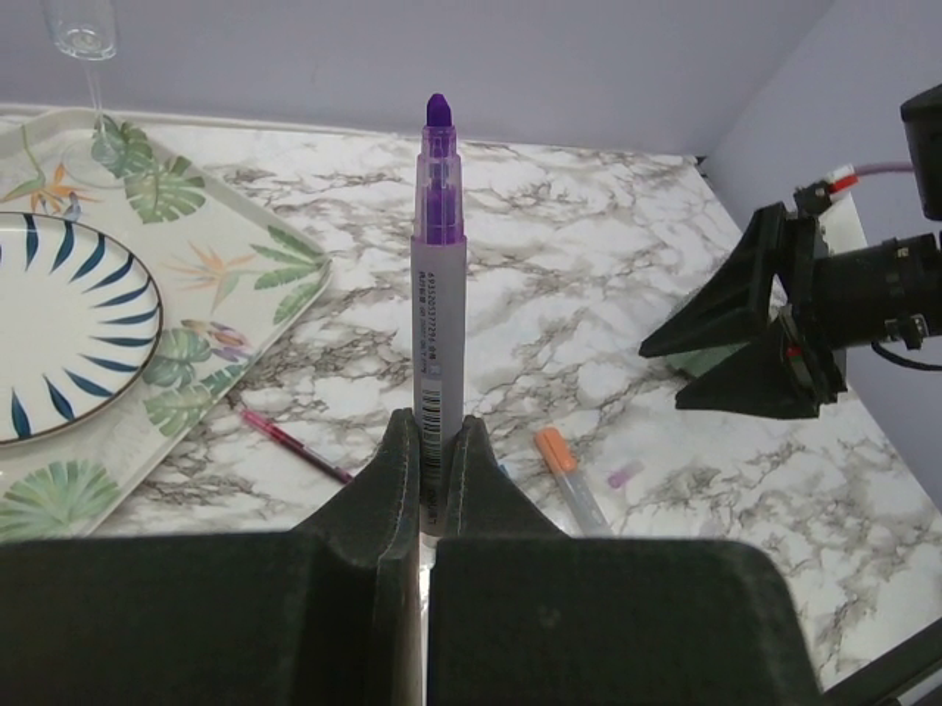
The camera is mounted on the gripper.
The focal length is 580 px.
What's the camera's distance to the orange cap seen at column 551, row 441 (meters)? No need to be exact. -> Maybe 0.52 m.
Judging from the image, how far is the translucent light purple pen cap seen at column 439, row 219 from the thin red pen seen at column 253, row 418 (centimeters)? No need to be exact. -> 39 cm or so.
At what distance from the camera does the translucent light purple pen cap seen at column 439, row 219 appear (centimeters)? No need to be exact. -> Close to 11 cm.
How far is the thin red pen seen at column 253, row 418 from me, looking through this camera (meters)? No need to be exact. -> The thin red pen seen at column 253, row 418 sits about 0.45 m away.
